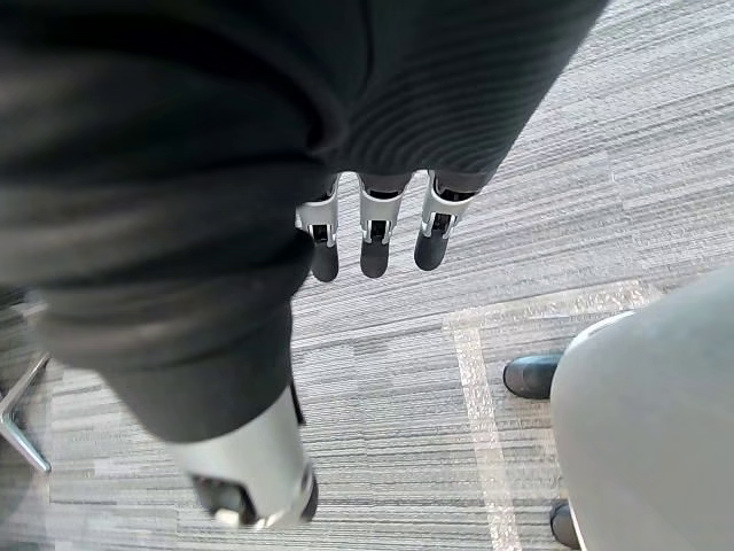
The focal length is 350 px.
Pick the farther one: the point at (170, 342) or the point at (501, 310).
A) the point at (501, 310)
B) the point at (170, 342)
A)
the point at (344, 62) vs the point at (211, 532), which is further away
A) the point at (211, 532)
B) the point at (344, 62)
A)
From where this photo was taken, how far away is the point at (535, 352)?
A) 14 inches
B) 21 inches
B)
